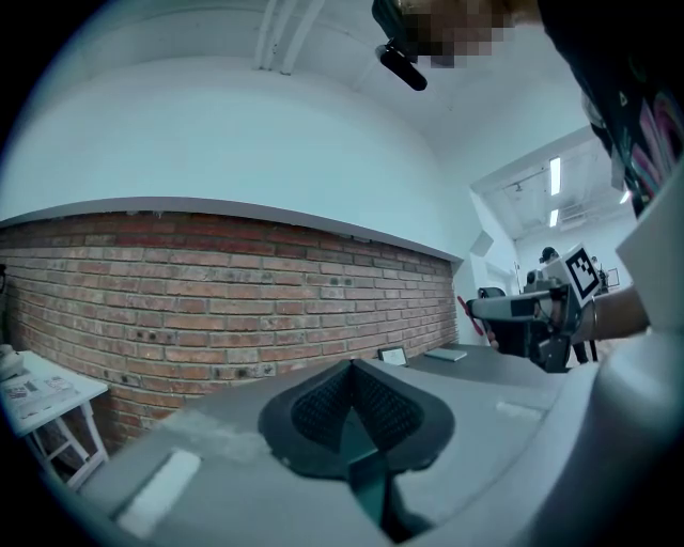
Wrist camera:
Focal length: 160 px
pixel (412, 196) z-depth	90.3 cm.
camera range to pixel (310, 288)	64.3 cm.
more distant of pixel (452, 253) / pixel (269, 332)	Pixel (452, 253).
